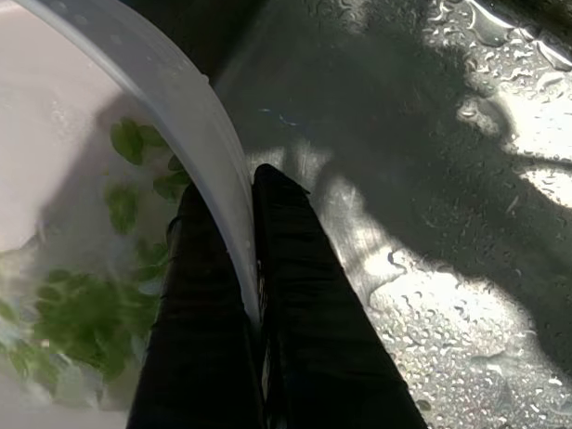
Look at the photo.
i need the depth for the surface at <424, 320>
417 mm
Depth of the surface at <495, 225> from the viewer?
392 mm
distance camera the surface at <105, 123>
144 mm
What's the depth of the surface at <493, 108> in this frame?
377 mm
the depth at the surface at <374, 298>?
424 mm
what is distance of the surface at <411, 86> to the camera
388 mm
